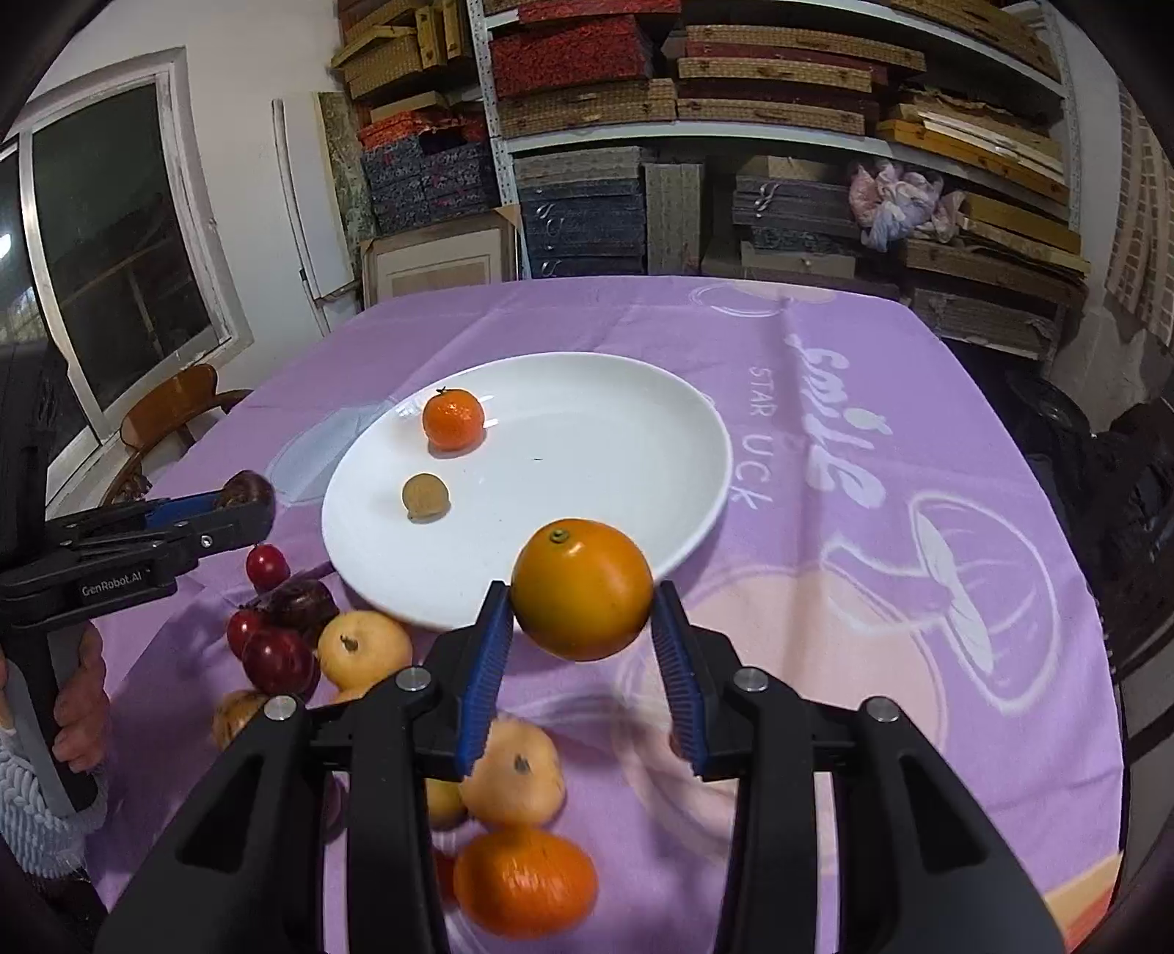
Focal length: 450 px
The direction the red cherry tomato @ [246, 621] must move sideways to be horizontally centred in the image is right.
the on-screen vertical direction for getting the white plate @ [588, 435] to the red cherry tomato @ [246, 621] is down
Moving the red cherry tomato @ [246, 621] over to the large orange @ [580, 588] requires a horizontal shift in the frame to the right.
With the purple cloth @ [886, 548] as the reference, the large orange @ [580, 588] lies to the left in the picture.
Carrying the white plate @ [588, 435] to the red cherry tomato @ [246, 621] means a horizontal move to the left in the frame.
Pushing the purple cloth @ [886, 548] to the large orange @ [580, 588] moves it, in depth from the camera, closer
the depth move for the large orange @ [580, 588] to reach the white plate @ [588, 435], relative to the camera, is farther
